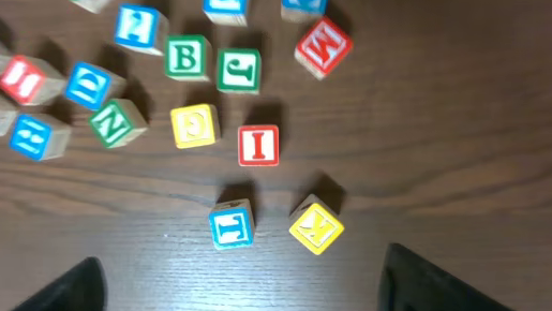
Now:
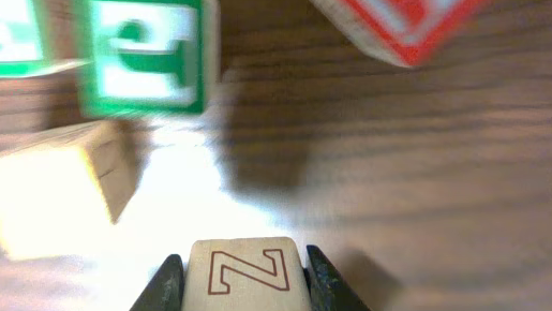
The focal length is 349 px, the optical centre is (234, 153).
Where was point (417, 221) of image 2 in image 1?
[351, 156]
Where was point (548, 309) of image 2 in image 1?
[427, 210]
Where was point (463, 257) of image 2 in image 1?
[377, 177]
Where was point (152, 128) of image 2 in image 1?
[232, 109]
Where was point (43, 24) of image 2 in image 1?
[205, 61]
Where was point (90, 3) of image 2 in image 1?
[223, 53]
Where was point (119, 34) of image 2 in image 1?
[231, 63]
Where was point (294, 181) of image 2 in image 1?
[293, 134]
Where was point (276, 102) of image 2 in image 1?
[284, 98]
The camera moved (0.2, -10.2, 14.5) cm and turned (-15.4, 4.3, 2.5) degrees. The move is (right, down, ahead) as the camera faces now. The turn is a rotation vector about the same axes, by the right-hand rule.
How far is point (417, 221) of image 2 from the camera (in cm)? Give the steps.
In image 1: (351, 156)
Lens distortion: small
Without the rotation = (351, 156) rotated by (15.4, -4.3, -2.5) degrees = (324, 56)
Parallax in y = 56 - 221 = -165 px
Pixels from centre = 56 - 153 = -97 px
Depth = (focal length * move down - pixels from centre * move ahead) / parallax = (349 * (-10.2) - (-97) * 14.5) / (-165) = (-3559.8 - (-1406.5)) / (-165) = -2153.3 / (-165) = 13.1 cm
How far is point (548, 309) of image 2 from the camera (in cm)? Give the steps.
In image 1: (427, 210)
Lens distortion: small
Without the rotation = (427, 210) rotated by (15.4, -4.3, -2.5) degrees = (393, 108)
Parallax in y = 108 - 309 = -201 px
Pixels from centre = 108 - 153 = -45 px
Depth = (focal length * move down - pixels from centre * move ahead) / parallax = (349 * (-10.2) - (-45) * 14.5) / (-201) = (-3559.8 - (-652.5)) / (-201) = -2907.3 / (-201) = 14.5 cm
